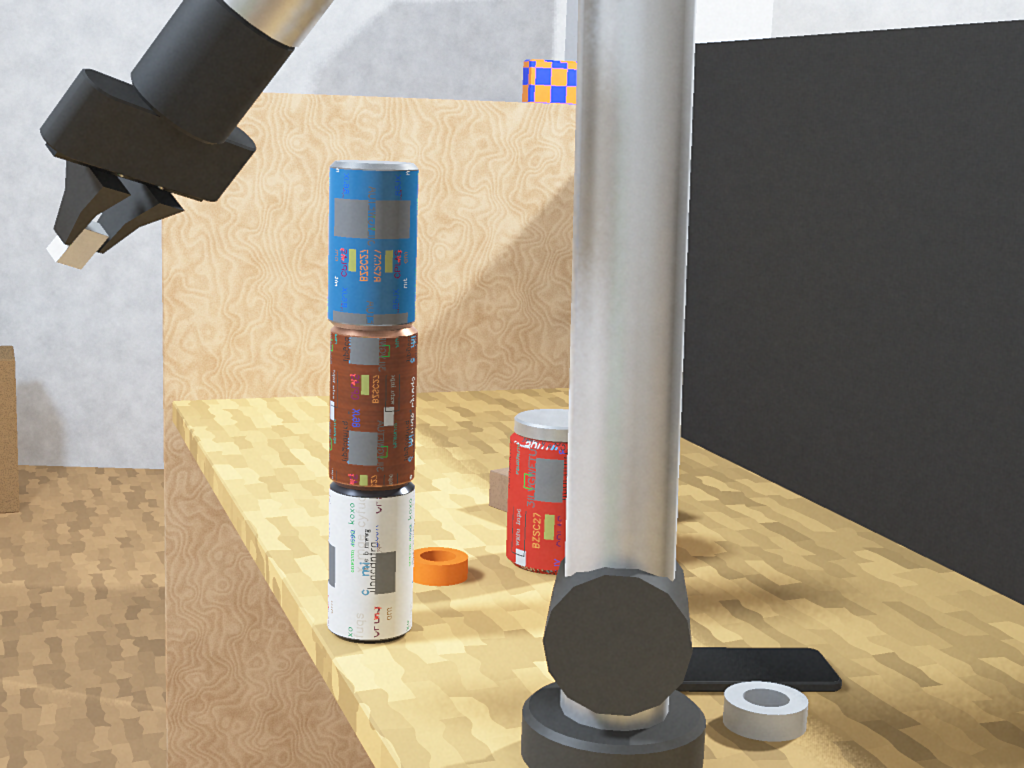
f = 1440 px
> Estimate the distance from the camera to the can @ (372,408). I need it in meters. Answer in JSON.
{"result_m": 1.07}
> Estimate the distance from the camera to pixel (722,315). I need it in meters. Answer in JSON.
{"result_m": 2.09}
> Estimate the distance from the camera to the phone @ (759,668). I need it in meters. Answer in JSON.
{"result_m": 1.06}
